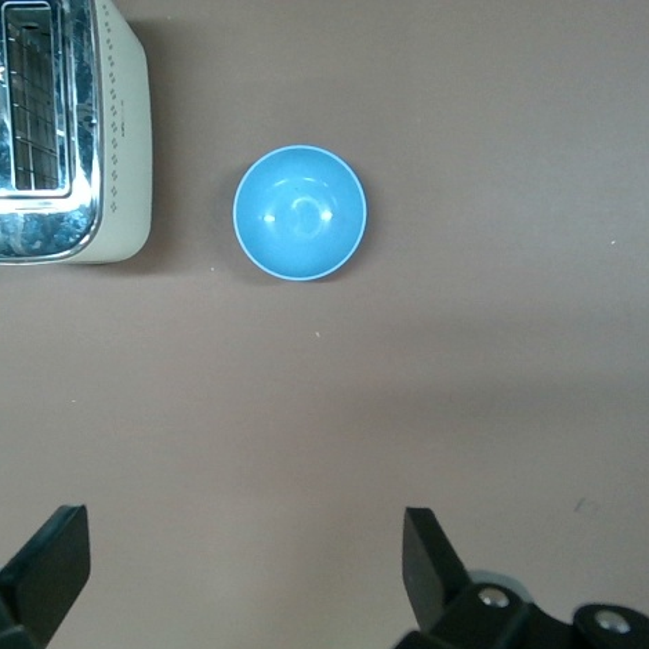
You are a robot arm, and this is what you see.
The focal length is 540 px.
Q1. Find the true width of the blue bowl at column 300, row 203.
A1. 137 mm

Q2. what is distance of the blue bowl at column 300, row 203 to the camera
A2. 578 mm

